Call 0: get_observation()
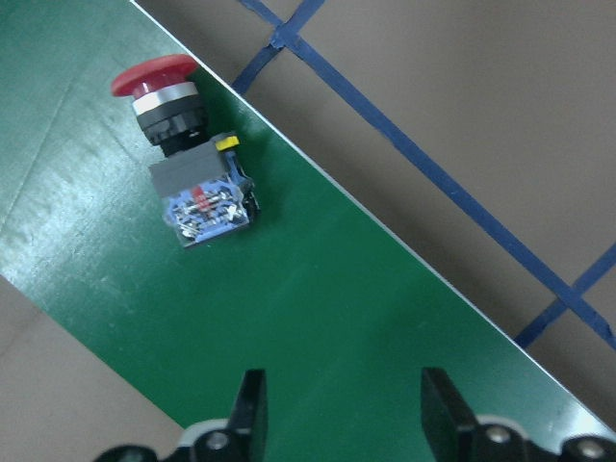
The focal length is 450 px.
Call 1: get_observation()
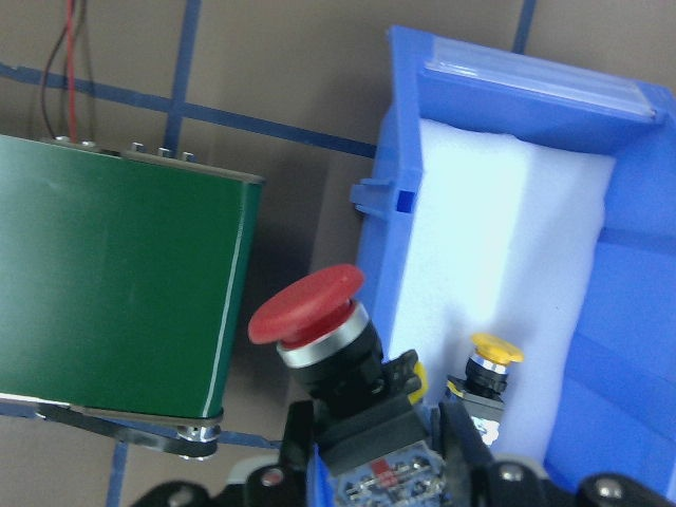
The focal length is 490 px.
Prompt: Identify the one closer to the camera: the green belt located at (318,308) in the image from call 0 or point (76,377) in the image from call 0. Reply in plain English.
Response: The closer one is the green belt located at (318,308) in the image from call 0.

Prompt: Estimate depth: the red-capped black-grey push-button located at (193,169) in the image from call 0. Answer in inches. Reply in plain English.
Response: I'd say 7.7 inches.

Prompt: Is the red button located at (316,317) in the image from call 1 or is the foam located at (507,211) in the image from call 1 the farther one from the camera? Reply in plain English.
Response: The foam is deeper.

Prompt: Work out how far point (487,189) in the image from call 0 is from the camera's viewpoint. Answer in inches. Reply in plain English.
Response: The camera is 11.0 inches from point (487,189) in the image from call 0.

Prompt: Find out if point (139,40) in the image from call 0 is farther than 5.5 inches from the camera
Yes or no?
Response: Yes

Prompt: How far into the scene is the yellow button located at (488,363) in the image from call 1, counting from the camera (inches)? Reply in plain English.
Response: Somewhere near 13.4 inches.

